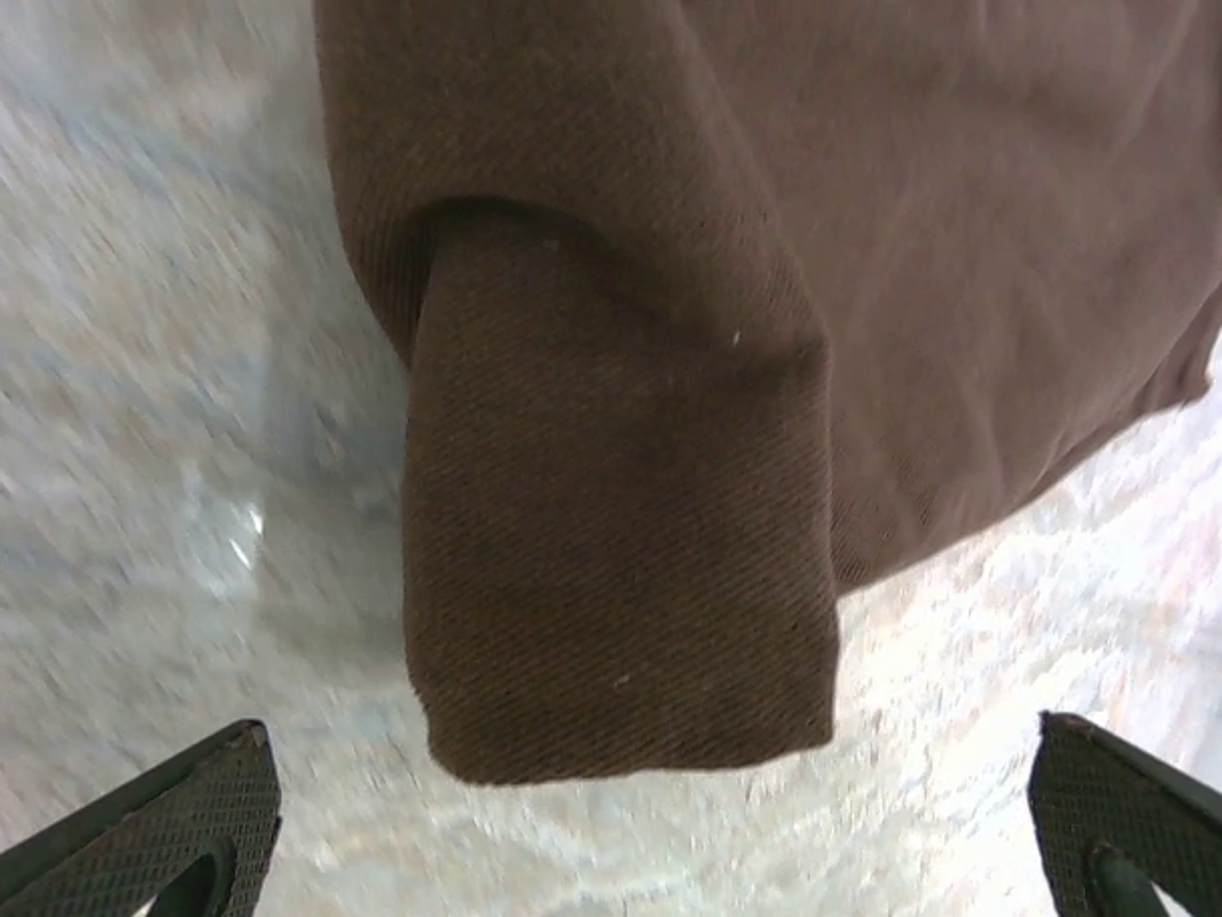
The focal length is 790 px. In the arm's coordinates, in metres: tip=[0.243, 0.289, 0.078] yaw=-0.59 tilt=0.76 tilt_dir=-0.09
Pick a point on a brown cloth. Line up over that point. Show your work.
Brown cloth: pixel (762, 284)
Spot straight below the gripper: (530, 693)
Error right in the picture ≈ 0.040 m
Error up in the picture ≈ 0.061 m
Picture right, in the arm's axes = (cos(yaw), sin(yaw)) = (cos(-0.59), sin(-0.59)) = (0.831, -0.556)
Picture up, in the arm's axes = (-sin(yaw), cos(yaw)) = (0.556, 0.831)
Move = error right × picture right + error up × picture up = 0.040 × (0.831, -0.556) + 0.061 × (0.556, 0.831) = (0.067, 0.028) m
Target = tip + move = (0.243, 0.289) + (0.067, 0.028) = (0.310, 0.317) m
Distance to move = √(0.067² + 0.028²) = 0.073 m
Lined up before moving (within 0.02 m)? 0.073 ≥ 0.02, so no
